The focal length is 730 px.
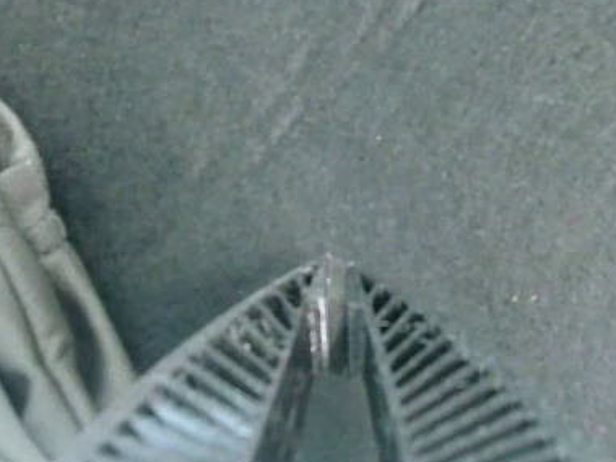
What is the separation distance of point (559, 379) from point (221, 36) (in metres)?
0.102

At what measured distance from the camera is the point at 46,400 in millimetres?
151

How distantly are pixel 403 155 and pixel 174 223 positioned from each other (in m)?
0.053

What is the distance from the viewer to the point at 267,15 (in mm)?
161

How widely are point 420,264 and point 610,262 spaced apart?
3.7 cm

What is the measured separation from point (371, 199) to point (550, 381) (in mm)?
50

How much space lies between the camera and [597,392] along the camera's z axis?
13.6 centimetres

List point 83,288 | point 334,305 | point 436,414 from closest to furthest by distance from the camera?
point 436,414
point 334,305
point 83,288

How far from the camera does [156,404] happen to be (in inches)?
3.56

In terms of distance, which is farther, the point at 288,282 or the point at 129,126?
the point at 129,126

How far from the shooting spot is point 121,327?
15.8 centimetres

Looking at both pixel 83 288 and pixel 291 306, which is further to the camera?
pixel 83 288

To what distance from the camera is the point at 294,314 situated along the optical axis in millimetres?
109

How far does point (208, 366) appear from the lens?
0.097 metres

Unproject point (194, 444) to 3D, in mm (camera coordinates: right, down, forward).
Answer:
(-12, 24, 86)

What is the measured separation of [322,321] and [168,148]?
0.228 feet

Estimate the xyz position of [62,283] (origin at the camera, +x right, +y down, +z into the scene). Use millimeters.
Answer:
(-49, 10, 157)

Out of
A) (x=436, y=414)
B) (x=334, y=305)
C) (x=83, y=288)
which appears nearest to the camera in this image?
(x=436, y=414)

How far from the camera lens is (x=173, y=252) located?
16.6cm

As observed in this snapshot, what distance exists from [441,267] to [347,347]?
0.034 metres

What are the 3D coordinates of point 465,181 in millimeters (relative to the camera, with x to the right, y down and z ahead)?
(32, -10, 146)

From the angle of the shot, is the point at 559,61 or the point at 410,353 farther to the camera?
the point at 559,61

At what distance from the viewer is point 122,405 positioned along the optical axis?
0.090 meters
